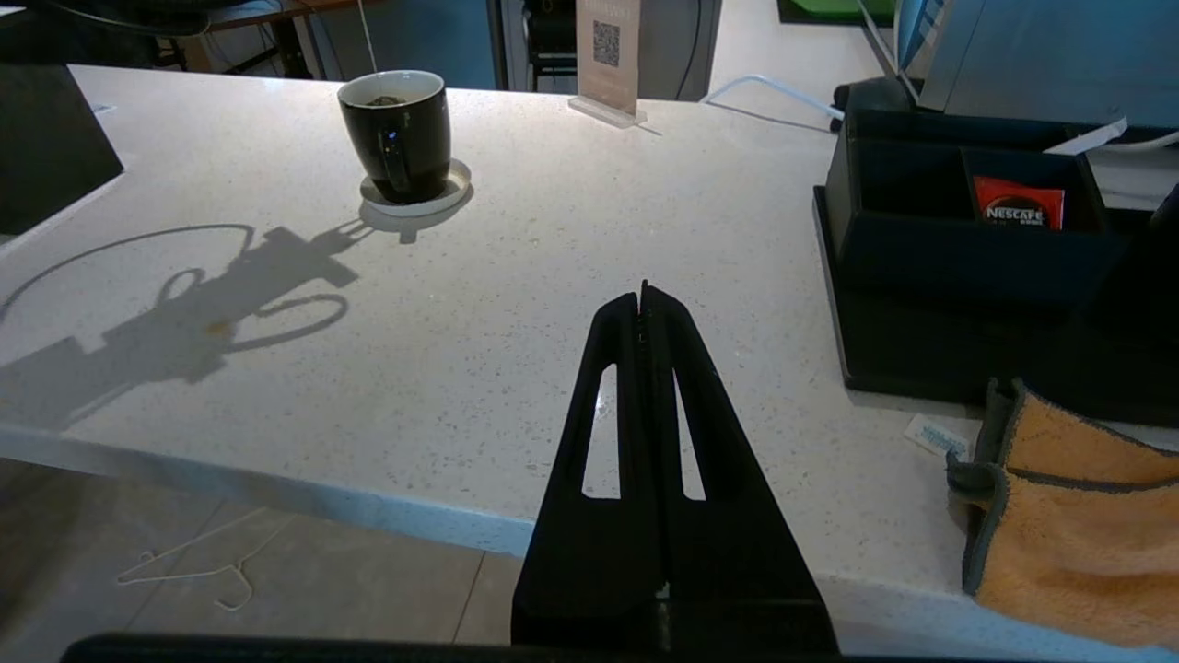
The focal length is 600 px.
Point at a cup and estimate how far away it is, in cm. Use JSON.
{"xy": [399, 133], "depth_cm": 48.0}
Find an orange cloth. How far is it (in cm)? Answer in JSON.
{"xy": [1068, 516], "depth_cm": 26.9}
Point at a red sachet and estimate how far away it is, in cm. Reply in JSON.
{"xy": [1018, 203], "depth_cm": 43.6}
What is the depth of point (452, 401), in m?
0.366
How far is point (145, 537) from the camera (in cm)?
125.4
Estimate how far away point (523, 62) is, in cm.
178.1
